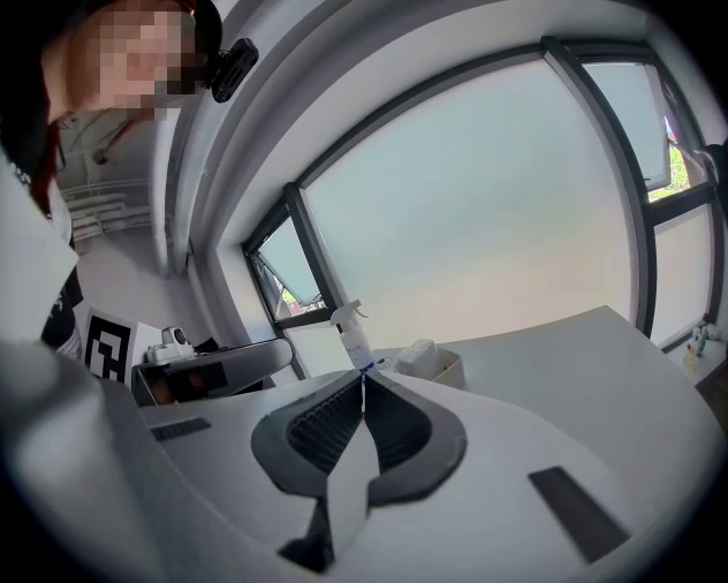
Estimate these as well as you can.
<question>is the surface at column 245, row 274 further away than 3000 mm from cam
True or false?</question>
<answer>False.</answer>
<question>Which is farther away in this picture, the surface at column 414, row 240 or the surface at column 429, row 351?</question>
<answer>The surface at column 414, row 240.</answer>
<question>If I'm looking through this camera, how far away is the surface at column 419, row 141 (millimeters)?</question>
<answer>629 mm.</answer>
